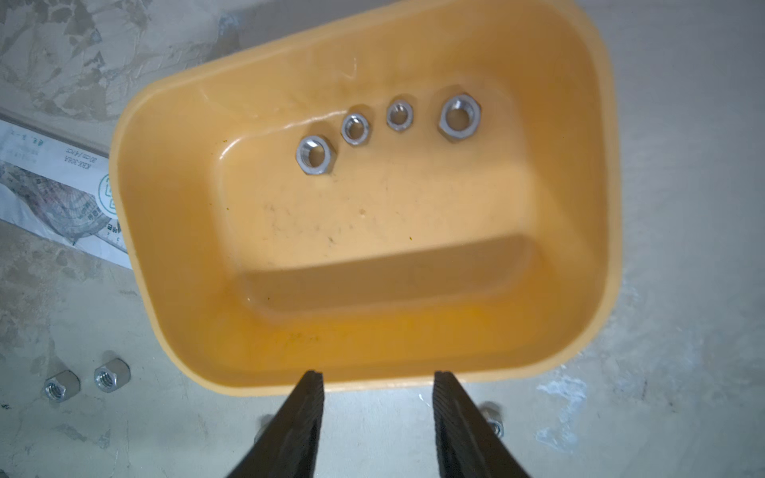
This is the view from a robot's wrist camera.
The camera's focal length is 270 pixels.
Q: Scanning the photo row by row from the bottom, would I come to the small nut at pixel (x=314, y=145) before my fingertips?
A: No.
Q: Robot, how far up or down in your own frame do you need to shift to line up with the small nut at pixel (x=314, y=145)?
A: Target offset 5.7 cm up.
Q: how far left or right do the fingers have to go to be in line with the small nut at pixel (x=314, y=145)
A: About 4.5 cm left.
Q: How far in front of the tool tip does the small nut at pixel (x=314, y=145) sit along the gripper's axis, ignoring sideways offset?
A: About 13.1 cm, forward only.
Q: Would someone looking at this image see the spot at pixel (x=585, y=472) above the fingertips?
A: No.
